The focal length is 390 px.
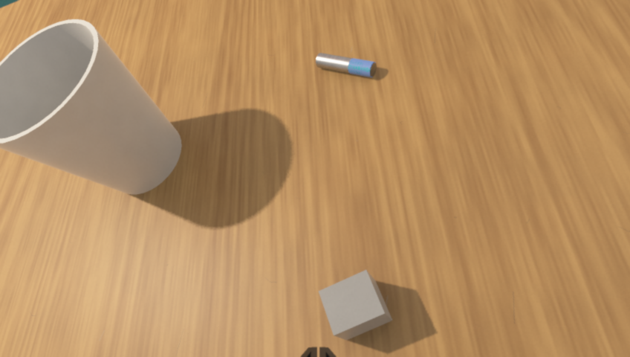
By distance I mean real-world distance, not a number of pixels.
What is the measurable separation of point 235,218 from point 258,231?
2.1cm

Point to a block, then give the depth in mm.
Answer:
(354, 306), 180 mm

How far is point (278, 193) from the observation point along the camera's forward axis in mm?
250

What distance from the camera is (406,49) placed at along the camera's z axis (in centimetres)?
27.0

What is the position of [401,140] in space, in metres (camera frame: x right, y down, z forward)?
(0.053, -0.024, 0.239)

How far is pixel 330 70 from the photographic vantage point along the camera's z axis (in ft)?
0.931

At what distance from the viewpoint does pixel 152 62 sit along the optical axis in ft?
1.179

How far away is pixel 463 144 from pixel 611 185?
7.2 cm

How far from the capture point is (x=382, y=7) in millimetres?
295

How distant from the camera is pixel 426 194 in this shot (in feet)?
0.717

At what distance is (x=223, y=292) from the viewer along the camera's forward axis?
0.232 metres

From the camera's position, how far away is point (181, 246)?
25.6 cm

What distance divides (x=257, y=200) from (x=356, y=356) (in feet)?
0.368

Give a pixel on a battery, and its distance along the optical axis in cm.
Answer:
[346,65], 26.8 cm

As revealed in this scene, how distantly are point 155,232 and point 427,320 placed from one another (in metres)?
0.186

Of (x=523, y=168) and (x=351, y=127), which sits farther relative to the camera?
(x=351, y=127)

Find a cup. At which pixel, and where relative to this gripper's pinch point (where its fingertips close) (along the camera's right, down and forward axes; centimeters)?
[91, 119], offset (-12.6, -9.0, 9.3)

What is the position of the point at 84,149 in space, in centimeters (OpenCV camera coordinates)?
(-13.5, -1.7, 22.6)

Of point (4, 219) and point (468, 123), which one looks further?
point (4, 219)
